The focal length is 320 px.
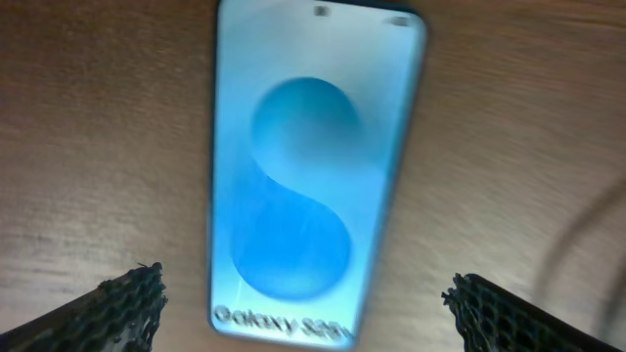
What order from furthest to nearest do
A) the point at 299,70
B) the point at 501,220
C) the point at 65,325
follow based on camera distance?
1. the point at 501,220
2. the point at 299,70
3. the point at 65,325

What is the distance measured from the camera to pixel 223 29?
12.1cm

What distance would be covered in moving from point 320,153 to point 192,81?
6.0 cm

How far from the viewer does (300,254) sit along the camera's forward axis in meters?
0.151

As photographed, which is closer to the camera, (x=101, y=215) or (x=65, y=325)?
(x=65, y=325)

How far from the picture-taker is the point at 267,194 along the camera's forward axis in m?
0.142

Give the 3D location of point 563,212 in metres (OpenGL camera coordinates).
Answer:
(0.114, -0.016, -0.143)

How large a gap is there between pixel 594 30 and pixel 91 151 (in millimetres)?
212

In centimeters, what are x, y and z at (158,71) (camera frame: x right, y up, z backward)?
(-6.4, 4.3, -12.9)

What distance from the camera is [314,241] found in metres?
0.148

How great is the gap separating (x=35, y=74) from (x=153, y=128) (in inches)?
2.02

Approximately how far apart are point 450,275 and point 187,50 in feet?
0.514

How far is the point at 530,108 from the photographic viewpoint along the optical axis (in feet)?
0.423

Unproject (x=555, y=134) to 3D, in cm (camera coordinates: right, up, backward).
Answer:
(10.1, 1.8, -13.2)

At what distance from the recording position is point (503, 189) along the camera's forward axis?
0.460 ft

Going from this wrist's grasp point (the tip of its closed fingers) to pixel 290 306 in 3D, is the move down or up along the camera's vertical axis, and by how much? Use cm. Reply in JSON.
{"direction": "down", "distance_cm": 3.2}

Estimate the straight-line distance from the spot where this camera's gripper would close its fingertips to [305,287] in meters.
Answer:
0.066

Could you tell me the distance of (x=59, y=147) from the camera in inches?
5.55

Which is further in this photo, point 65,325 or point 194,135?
point 194,135

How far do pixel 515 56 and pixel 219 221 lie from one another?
0.142 meters

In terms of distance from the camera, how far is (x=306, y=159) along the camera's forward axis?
135 millimetres

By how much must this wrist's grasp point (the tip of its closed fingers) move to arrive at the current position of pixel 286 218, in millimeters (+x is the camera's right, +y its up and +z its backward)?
(-12, 15, -50)

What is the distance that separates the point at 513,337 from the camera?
0.227 feet

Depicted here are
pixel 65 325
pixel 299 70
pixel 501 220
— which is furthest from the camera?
pixel 501 220

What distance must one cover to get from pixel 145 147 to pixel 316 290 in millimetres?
105

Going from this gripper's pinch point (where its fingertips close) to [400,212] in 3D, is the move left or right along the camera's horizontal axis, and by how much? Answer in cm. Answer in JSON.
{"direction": "right", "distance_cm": 4.0}
